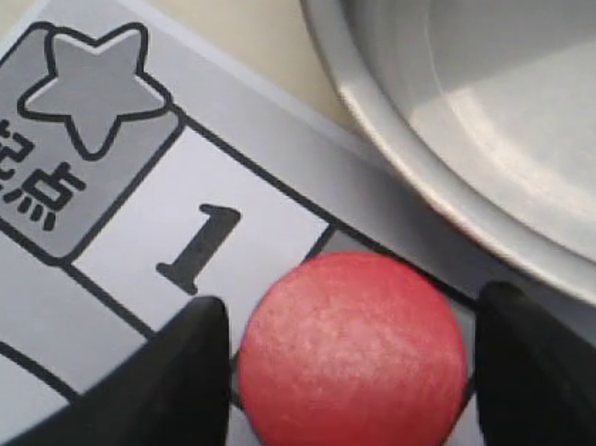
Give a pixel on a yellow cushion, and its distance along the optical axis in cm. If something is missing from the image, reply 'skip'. skip
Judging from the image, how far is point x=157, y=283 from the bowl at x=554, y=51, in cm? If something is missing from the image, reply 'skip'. Approximately 11 centimetres.
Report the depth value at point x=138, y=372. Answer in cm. The depth is 9 centimetres.
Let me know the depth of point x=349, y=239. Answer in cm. Maybe 17 centimetres.
